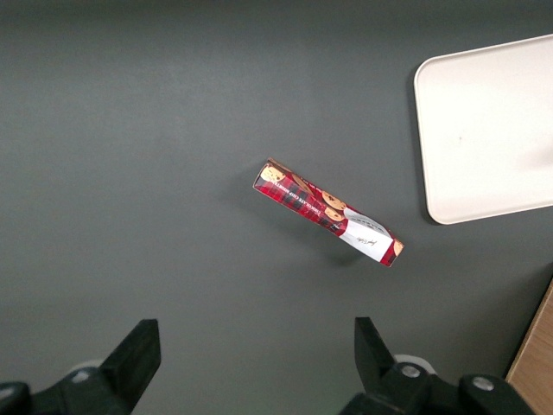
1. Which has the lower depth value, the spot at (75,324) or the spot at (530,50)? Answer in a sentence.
The spot at (530,50) is the nearer one.
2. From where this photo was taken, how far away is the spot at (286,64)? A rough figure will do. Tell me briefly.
Looks like 520 mm.
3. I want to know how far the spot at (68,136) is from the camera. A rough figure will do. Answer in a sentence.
I'd say 539 mm.
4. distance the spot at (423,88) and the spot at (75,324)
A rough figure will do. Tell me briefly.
Around 719 mm.
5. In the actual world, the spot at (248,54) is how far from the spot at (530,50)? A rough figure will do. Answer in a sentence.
It's about 436 mm.
